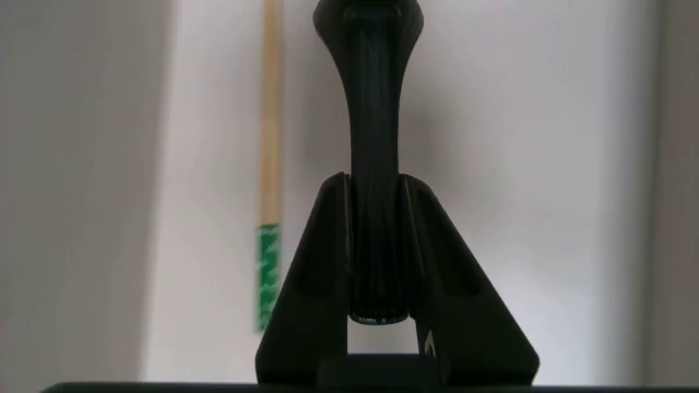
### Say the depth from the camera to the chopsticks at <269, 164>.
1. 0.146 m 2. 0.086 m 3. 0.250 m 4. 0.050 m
3

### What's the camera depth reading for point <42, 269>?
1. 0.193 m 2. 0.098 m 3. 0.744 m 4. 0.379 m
1

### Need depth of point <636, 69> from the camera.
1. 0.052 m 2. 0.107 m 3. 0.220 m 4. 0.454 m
3

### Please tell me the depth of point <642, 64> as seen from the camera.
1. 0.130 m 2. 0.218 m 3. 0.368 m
2

